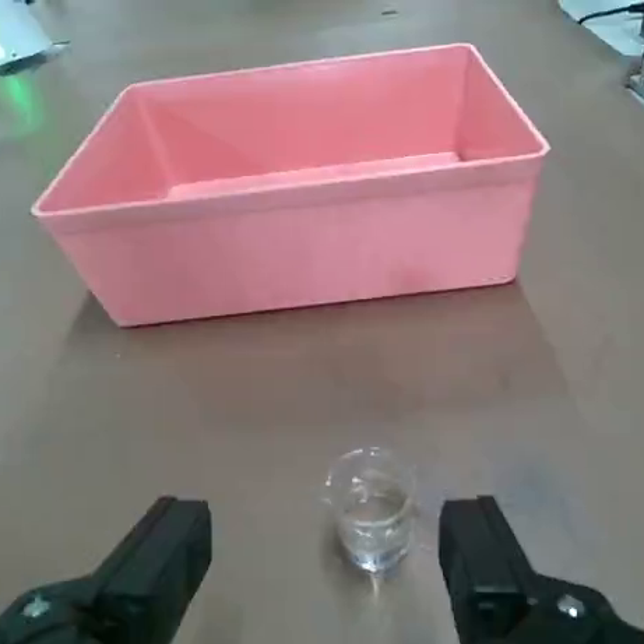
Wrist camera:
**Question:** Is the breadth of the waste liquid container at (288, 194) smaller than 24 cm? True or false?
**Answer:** false

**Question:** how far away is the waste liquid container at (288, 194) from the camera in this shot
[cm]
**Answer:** The camera is 32.3 cm from the waste liquid container at (288, 194).

